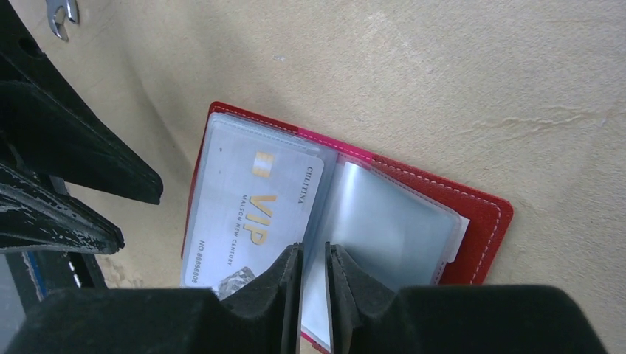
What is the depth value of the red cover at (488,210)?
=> That's 12.6 centimetres.
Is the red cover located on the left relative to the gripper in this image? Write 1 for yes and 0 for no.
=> 0
